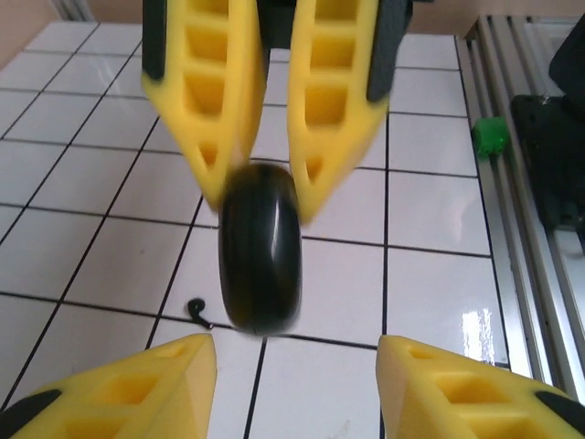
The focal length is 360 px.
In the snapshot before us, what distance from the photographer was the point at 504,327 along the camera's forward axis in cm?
30.5

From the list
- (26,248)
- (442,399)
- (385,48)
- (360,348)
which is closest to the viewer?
(442,399)

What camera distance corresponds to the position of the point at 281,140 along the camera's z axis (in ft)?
1.459

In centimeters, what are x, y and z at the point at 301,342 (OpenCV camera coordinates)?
(0.9, 10.3, 30.6)

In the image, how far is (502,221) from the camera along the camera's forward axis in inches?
14.54

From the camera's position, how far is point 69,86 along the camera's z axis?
533mm

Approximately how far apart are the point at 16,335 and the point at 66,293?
51 millimetres

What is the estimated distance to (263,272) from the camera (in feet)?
0.267

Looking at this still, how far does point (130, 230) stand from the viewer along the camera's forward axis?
38.1 cm

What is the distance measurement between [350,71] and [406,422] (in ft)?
0.259

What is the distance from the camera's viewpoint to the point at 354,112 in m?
0.090

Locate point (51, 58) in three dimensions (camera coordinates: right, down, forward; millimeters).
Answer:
(-387, -265, 579)

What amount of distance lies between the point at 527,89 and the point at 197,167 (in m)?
0.536

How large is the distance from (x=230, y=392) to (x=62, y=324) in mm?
171

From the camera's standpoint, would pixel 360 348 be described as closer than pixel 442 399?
No

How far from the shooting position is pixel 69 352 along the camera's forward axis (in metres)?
0.312

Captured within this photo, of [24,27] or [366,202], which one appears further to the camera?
[24,27]

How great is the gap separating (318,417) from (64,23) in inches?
29.79

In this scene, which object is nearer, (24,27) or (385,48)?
(385,48)

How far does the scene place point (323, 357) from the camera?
0.299 meters

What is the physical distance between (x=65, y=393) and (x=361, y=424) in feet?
0.847

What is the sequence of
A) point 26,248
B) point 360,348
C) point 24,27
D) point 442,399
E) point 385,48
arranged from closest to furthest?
point 442,399
point 385,48
point 360,348
point 26,248
point 24,27

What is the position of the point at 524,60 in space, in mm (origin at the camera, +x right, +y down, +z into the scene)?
(334, -230, 512)
